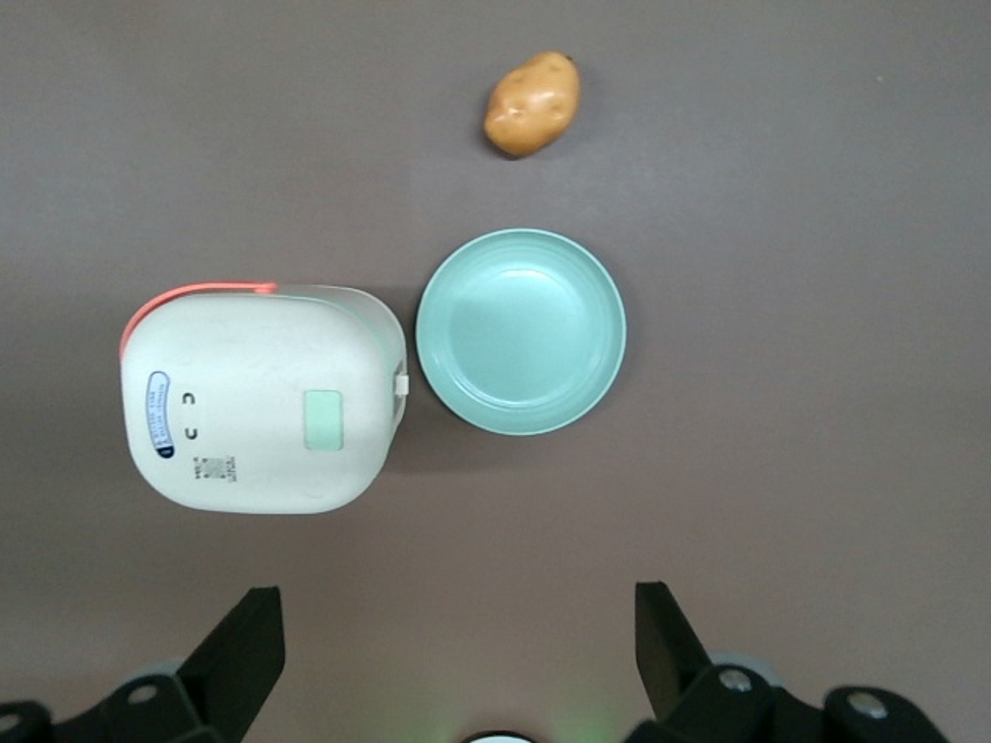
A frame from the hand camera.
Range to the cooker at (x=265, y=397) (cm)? 41.0 centimetres
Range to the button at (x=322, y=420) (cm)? 41.5 centimetres
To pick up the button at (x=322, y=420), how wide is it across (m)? 0.027 metres
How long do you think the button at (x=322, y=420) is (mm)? 44 millimetres
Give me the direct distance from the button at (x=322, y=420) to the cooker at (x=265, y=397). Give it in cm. 4.2 centimetres
